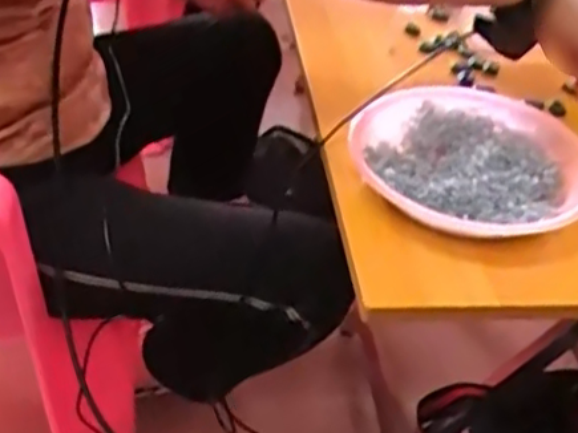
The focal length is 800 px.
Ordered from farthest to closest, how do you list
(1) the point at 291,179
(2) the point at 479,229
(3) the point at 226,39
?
(1) the point at 291,179, (3) the point at 226,39, (2) the point at 479,229

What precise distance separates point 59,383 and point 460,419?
0.444 metres

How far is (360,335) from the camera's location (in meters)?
1.192

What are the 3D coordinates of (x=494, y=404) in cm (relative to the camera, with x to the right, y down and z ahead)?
(23.5, 21.5, 92.5)

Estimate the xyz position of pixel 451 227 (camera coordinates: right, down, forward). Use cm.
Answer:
(11.8, 0.8, 58.8)

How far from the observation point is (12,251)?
0.656 m

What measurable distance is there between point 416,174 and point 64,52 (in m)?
0.316

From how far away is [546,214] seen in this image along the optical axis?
1.985 feet

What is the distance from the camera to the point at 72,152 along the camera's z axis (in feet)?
2.464

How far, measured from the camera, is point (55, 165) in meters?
0.737

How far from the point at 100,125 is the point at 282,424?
652 millimetres

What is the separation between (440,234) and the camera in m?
0.592

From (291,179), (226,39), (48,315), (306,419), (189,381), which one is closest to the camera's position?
(48,315)

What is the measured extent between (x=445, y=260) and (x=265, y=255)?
228 mm

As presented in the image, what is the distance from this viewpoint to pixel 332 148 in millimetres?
671

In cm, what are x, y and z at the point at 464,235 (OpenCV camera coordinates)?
(12.8, 1.4, 59.0)

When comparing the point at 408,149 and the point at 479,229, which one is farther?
the point at 408,149

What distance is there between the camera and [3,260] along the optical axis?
2.183 feet

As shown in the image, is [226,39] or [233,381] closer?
[233,381]

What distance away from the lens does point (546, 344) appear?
2.773 ft

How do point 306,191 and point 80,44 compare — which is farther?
point 306,191

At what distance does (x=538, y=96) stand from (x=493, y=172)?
8.11 inches

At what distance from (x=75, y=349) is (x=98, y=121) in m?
0.228
